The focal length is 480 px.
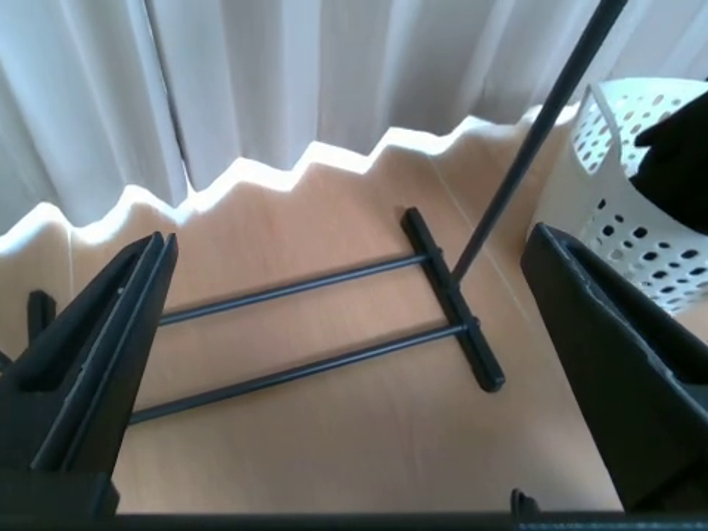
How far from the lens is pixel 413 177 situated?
1136 millimetres

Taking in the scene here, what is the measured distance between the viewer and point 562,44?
1077mm

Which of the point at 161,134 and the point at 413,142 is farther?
the point at 413,142

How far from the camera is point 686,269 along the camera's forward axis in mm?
769

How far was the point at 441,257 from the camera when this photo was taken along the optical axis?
97.6cm

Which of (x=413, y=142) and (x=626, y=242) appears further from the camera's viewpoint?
(x=413, y=142)

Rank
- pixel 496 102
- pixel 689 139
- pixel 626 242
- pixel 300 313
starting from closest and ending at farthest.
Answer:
1. pixel 689 139
2. pixel 626 242
3. pixel 300 313
4. pixel 496 102

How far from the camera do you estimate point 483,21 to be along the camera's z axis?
943 mm

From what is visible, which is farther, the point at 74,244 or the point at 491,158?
the point at 491,158

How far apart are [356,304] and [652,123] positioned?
669mm

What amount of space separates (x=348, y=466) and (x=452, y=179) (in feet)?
2.256

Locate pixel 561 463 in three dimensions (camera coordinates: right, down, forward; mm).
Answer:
(341, 329, 822)

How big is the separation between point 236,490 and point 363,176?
710mm

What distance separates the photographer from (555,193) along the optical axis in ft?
2.926

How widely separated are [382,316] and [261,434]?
0.312m

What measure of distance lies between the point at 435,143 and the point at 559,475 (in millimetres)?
763

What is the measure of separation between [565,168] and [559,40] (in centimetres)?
39.4

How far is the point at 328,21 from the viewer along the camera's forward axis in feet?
2.802

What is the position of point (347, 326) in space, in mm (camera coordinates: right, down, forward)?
(-15, 115, 908)

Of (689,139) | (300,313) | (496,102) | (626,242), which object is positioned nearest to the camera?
(689,139)

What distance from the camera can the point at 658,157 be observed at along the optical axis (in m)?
0.710

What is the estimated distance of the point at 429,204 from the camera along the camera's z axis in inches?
43.26

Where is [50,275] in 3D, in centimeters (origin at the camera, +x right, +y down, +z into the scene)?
(-59.1, 1.8, 88.3)
